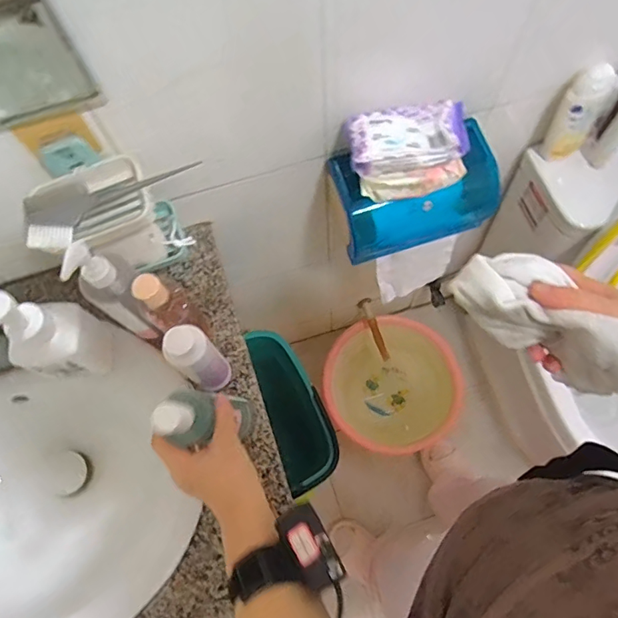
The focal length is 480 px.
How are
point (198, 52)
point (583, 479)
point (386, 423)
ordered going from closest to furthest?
point (583, 479) < point (198, 52) < point (386, 423)

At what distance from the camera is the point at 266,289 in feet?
4.069

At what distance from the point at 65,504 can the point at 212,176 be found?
1.775 ft

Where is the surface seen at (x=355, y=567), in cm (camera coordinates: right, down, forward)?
(12.0, 66.4, 118.7)

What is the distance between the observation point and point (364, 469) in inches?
54.15

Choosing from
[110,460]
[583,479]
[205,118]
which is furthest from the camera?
[110,460]

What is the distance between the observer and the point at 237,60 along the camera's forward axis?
21.00 inches

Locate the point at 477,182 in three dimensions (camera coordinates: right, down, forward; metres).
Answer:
(0.249, -0.184, 0.716)

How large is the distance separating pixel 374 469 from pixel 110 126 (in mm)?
1137

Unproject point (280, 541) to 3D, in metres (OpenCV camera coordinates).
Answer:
(-0.025, 0.203, 0.406)

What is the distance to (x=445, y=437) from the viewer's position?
1278mm

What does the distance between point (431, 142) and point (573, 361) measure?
1.108 ft

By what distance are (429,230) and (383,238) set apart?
0.079 m

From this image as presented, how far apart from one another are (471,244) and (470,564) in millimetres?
865

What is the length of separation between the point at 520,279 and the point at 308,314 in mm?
927

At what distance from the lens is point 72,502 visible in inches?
29.16

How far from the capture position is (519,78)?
797 millimetres

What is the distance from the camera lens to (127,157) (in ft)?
1.822

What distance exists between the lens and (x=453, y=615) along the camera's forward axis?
0.343 meters

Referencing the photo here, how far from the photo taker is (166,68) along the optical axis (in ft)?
1.687

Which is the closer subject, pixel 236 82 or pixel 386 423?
pixel 236 82

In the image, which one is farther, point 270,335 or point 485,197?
point 270,335
